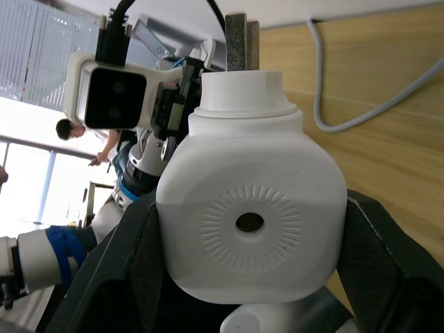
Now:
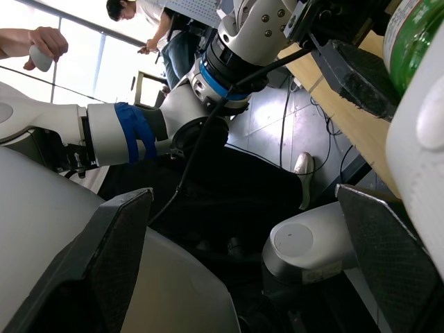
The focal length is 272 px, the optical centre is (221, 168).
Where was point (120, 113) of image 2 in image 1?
[51, 236]
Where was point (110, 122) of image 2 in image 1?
[41, 246]
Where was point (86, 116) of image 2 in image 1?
[16, 245]
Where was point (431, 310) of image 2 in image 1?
on the gripper
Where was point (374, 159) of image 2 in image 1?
hidden
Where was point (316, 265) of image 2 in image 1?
out of view
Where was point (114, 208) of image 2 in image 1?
on the gripper
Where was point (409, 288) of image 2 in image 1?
on the gripper
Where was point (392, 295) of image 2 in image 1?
on the gripper
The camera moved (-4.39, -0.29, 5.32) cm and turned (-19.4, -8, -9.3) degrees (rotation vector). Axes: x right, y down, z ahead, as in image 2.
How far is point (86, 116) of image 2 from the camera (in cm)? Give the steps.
In image 1: (16, 245)
Lens distortion: small
With the camera's turn undone = (16, 245) rotated by (19.4, 8, 9.3) degrees = (71, 121)
Disparity in x = 71 - 86 = -15 px
Pixels from centre = 71 - 221 = -150 px
Depth = (focal length × move right - pixels from centre × move ahead) / disparity = (272 × (-4.39) - (-150) × 5.32) / (-15) = (-1194.08 - (-798)) / (-15) = -396.08 / (-15) = 26.4 cm
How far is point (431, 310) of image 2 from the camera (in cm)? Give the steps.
In image 1: it moves with the camera, so can't triangulate
Depth by eye ≈ 5.8 cm
